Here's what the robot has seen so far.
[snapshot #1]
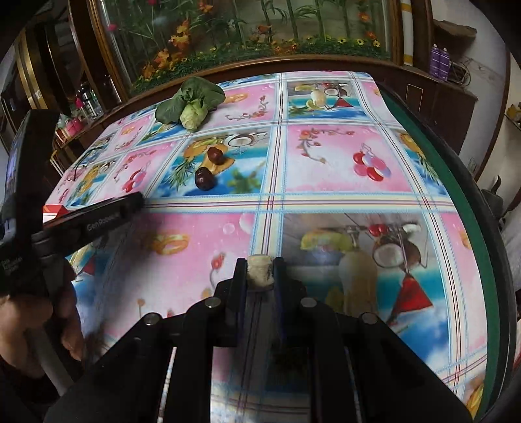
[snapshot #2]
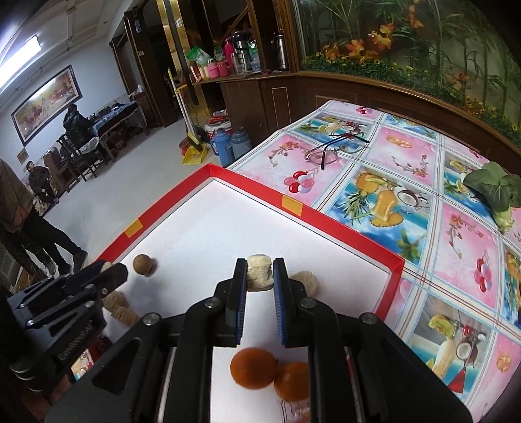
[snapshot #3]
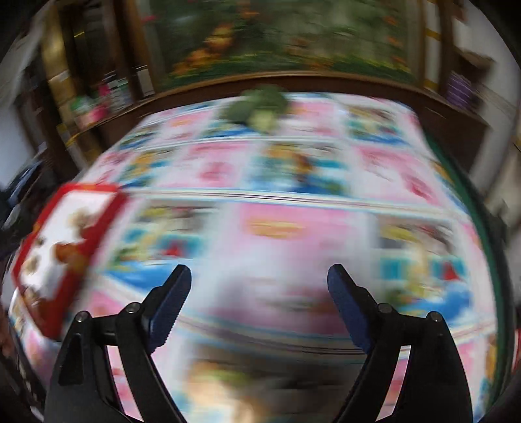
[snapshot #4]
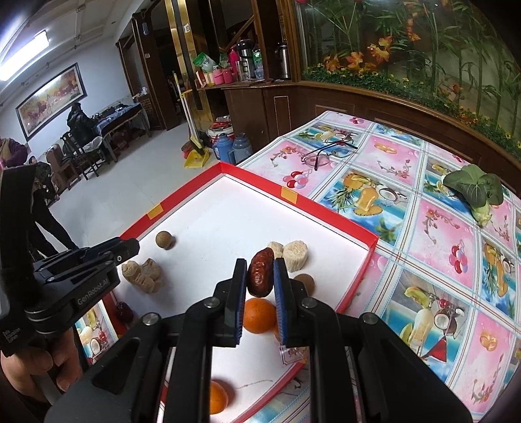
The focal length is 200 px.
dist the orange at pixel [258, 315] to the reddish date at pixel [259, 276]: 6 cm.
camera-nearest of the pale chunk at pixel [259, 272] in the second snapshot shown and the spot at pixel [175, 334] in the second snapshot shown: The spot at pixel [175, 334] in the second snapshot shown.
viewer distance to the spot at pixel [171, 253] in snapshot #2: 20 cm.
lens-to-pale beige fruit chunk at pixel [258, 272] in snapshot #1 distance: 11 cm.
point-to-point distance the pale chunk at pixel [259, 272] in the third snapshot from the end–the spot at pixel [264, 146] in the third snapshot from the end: 26 cm.
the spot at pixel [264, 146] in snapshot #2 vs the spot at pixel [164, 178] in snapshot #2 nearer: The spot at pixel [264, 146] in snapshot #2.
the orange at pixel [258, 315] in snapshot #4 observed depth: 15 cm.
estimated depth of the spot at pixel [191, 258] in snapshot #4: 22 cm.
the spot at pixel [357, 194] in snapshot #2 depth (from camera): 23 cm.
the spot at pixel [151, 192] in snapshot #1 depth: 21 cm.
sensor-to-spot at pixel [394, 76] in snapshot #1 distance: 71 cm.
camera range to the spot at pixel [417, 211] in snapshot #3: 18 cm.
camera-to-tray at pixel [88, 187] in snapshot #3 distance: 28 cm.
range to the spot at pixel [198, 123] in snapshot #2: 196 cm.
